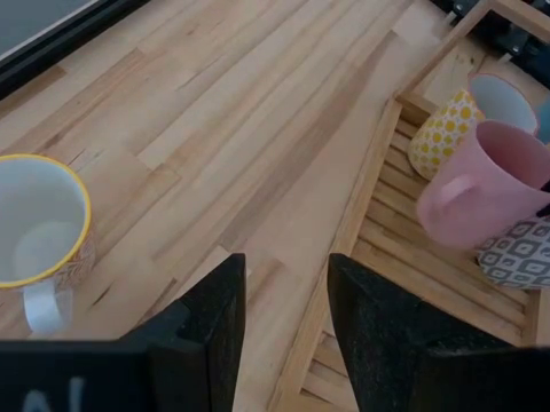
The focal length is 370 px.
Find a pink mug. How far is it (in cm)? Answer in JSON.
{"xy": [481, 195], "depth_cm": 30.4}
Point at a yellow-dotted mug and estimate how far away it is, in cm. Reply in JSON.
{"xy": [492, 101], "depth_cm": 38.3}
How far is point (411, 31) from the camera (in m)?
0.557
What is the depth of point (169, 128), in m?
0.395
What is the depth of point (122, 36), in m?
0.425
